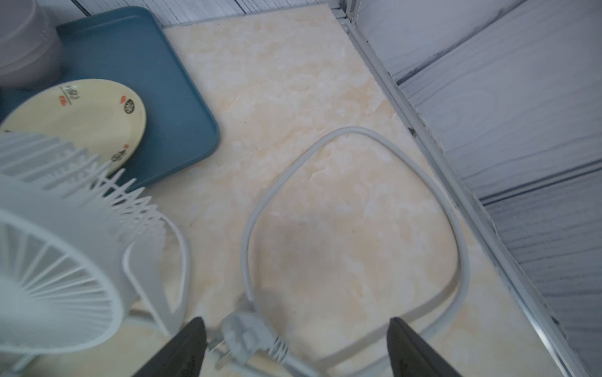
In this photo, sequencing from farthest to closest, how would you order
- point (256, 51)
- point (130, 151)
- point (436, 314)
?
point (256, 51), point (130, 151), point (436, 314)

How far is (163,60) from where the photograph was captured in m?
0.307

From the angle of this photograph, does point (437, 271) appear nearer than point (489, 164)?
Yes

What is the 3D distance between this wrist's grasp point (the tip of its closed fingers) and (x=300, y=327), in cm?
10.5

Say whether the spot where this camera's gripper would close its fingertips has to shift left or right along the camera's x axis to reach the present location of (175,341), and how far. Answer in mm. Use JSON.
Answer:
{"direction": "left", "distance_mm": 45}

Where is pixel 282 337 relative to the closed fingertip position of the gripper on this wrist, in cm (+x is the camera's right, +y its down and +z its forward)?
(-1.4, 6.4, 8.8)

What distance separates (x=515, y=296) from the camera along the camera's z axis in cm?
21.4

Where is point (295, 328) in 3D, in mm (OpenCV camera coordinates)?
(-2, 107, 184)

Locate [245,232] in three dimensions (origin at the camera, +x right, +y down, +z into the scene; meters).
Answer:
(-0.052, 0.033, 0.211)

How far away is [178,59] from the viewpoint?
0.990ft

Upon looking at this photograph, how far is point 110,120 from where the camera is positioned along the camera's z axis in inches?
9.72

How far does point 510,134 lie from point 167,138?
413 millimetres

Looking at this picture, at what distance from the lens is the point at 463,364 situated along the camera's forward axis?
179 millimetres

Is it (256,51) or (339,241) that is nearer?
(339,241)

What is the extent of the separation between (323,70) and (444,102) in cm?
18.2

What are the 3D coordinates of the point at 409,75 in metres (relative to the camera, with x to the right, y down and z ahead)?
(0.183, -0.182, 0.343)

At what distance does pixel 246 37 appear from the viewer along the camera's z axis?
1.113 feet

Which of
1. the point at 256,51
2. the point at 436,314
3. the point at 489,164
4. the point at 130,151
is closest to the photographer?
the point at 436,314

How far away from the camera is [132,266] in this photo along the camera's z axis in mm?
115

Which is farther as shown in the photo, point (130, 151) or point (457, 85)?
point (457, 85)

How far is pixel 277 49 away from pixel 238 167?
8.04 inches

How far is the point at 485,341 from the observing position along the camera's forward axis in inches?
7.34

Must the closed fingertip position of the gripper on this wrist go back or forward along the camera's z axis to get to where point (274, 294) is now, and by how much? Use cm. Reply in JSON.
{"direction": "forward", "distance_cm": 9.8}

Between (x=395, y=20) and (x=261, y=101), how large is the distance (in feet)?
0.841

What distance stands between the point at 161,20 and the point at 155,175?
0.895ft

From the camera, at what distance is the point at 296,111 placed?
0.283 meters

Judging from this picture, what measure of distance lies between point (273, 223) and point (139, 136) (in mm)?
172
